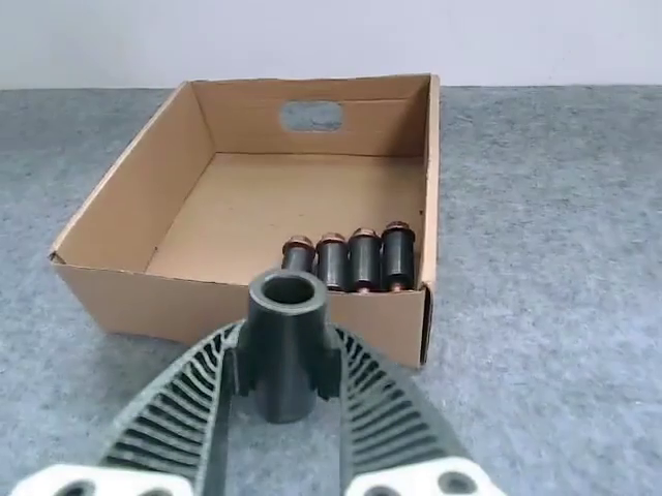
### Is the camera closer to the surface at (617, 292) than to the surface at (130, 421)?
nope

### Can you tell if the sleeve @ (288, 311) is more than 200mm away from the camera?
nope

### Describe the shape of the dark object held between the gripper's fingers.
A hollow cylinder

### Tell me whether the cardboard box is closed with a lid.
No, it's open.

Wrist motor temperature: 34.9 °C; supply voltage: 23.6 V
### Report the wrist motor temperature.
The wrist motor temperature is 34.9 °C.

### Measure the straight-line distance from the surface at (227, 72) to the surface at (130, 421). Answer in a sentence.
Between the surface at (227, 72) and the surface at (130, 421), the distance is 444mm.

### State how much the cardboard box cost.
I can't tell the box's price from the photo.

